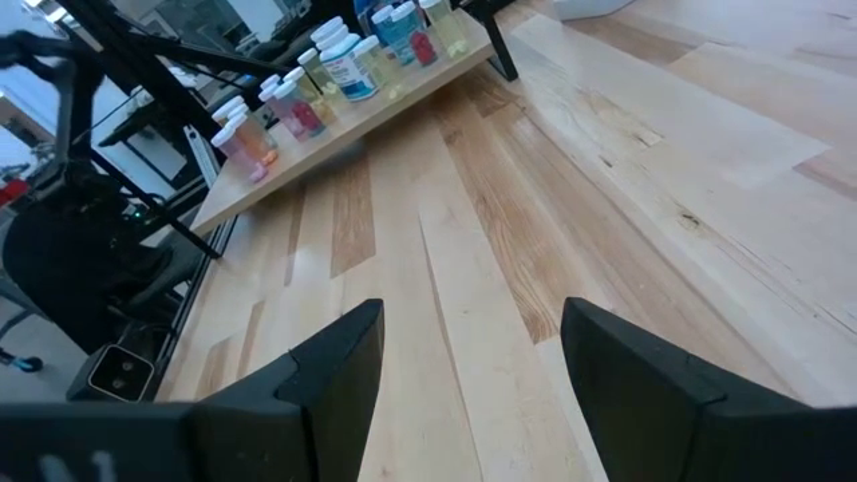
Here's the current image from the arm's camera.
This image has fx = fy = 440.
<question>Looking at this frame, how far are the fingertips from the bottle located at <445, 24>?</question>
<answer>Around 39.6 cm.</answer>
